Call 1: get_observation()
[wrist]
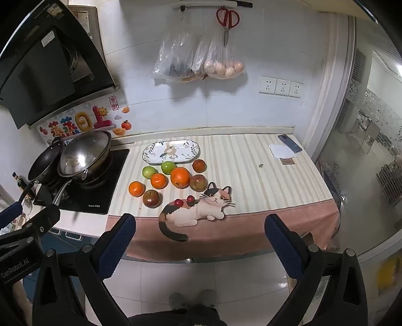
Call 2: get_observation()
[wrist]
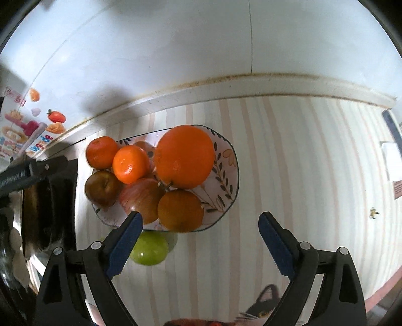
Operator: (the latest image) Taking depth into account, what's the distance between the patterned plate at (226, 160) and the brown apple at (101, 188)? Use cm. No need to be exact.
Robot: Approx. 20 centimeters
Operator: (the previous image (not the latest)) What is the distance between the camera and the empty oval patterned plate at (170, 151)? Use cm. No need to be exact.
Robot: Approx. 76 centimeters
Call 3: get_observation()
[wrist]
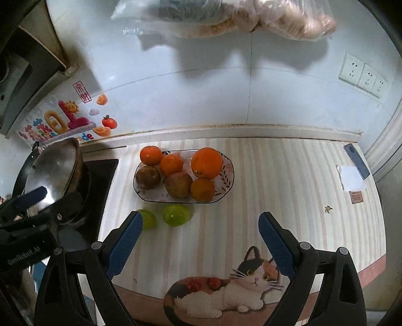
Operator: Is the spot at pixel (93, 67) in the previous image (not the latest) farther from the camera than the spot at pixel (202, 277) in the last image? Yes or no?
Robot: No
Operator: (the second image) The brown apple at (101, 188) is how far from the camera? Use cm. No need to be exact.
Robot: Approx. 21 centimeters
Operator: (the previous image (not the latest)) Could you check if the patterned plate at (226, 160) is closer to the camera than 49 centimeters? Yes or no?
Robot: Yes
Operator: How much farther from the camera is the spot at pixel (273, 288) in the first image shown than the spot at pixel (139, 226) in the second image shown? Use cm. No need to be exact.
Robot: 75 centimeters
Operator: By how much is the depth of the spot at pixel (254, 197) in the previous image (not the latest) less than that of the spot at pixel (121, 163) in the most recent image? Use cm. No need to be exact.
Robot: 28 centimeters
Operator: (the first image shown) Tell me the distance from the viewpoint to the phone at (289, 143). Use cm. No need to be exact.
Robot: Approx. 78 centimeters
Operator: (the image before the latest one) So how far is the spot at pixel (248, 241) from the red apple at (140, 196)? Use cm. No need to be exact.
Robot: Approx. 16 centimeters
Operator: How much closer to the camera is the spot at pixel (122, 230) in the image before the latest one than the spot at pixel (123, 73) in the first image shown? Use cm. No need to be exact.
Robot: 46 centimeters
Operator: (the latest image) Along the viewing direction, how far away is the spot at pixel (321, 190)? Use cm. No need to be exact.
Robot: Approx. 35 centimeters
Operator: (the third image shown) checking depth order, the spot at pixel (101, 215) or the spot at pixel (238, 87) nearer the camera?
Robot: The spot at pixel (238, 87)
